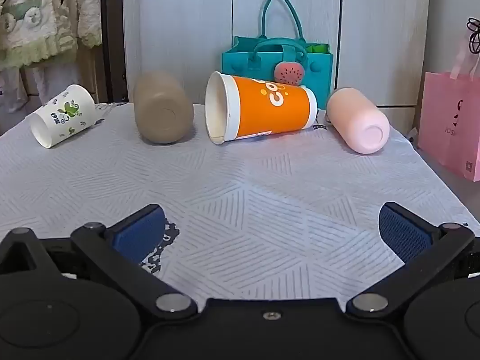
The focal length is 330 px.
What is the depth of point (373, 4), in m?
1.054
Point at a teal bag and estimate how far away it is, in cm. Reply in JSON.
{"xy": [255, 58], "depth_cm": 84.3}
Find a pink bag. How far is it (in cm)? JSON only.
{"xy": [458, 115], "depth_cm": 85.1}
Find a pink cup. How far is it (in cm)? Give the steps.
Location: (361, 124)
Edges: (341, 136), (374, 104)
Span in pixels = √((374 - 341)² + (136 - 104)²) = 46 px
Real span ≈ 5.9 cm
Depth = focal length · real span / span in pixels = 330 · 5.9 / 46 = 42.3 cm
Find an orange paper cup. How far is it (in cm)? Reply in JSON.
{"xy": [240, 107], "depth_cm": 38.9}
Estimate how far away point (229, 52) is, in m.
0.856
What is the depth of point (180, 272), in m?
0.217
